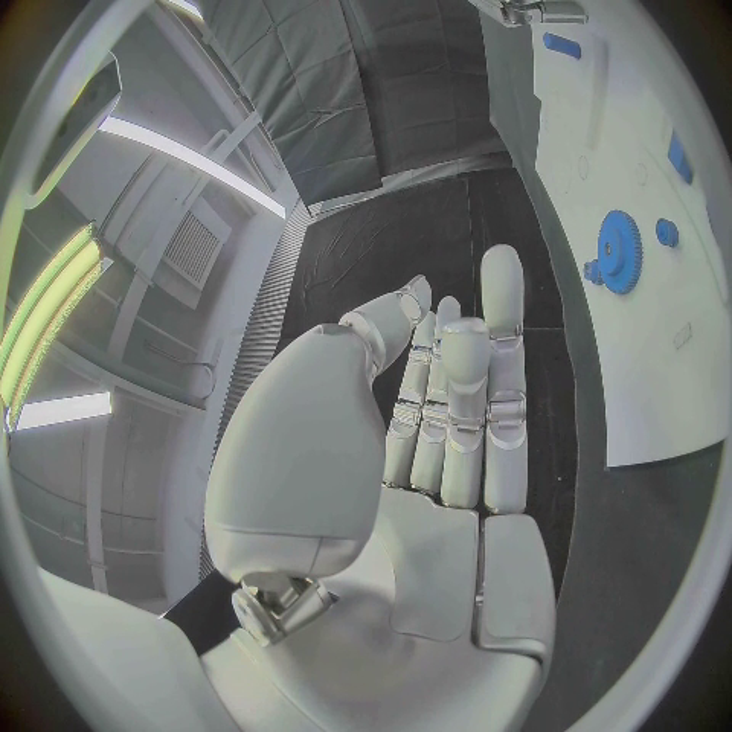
Input: In three-dimensional space, how far apart are pixel x=253, y=307 and pixel x=342, y=235? [mm] Just the number.
Output: 743
Input: what's the real distance pixel x=382, y=182 to pixel x=205, y=252
[mm] Just the number.
Output: 1540
Input: Of pixel x=253, y=307 and pixel x=342, y=235, which lies nearer to the camera?
Output: pixel x=342, y=235
Input: What depth would a depth sensor at the camera report for pixel x=382, y=182? [mm] Just the number.
Output: 1067
Input: I'm wondering how far pixel x=321, y=244 is from pixel x=372, y=171. [mm] Just the number.
Output: 471
Input: What's the distance to pixel x=321, y=244 from the camera position? [mm] Just the number.
Output: 1155
Input: What distance is pixel x=372, y=171 from the camera at? [mm] Just the number.
Output: 1009
Input: Hey, which is nearer the camera, pixel x=205, y=252 or pixel x=536, y=263?
Output: pixel x=536, y=263
